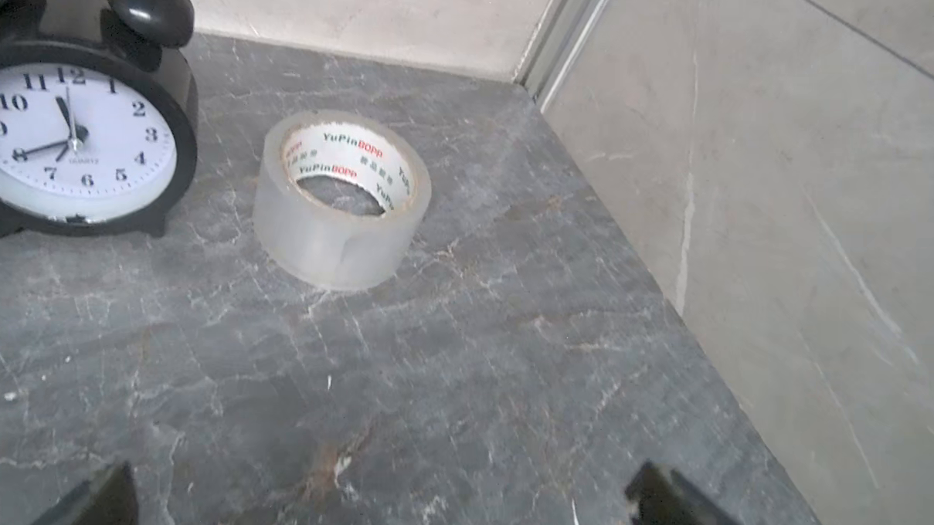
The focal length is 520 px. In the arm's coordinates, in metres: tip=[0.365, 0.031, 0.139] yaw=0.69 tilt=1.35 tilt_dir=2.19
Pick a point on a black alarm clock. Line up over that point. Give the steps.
Black alarm clock: pixel (56, 112)
Spot straight below the gripper: below the image
Gap right in the image ≈ -0.135 m
Gap up in the image ≈ 0.152 m
Image right, in the arm's axes = (cos(yaw), sin(yaw)) = (cos(0.69), sin(0.69)) = (0.771, 0.637)
Image up, in the arm's axes = (-sin(yaw), cos(yaw)) = (-0.637, 0.771)
Move = gap right × image right + gap up × image up = -0.135 × (0.771, 0.637) + 0.152 × (-0.637, 0.771) = (-0.201, 0.031) m
New position = tip + move = (0.365, 0.031) + (-0.201, 0.031) = (0.164, 0.062) m
Length of the move = √((-0.201)² + 0.031²) = 0.203 m
Lined up to begin with (within 0.02 m)? 0.203 ≥ 0.02, so no
